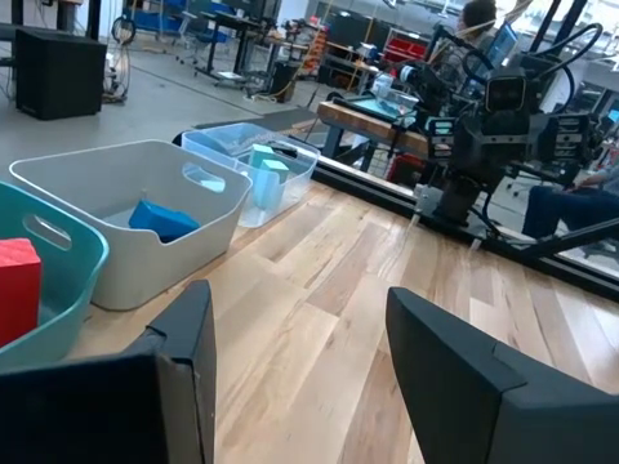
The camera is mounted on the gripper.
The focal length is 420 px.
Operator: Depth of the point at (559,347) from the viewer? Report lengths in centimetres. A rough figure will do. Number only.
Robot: 49
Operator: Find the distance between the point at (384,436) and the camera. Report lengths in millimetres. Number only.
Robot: 296
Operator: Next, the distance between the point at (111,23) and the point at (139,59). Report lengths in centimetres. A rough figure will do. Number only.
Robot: 168
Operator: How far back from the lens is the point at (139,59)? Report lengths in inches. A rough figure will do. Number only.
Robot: 197
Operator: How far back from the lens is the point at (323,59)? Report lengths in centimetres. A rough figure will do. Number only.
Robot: 426
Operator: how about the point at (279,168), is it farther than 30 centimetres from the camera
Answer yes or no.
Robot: yes
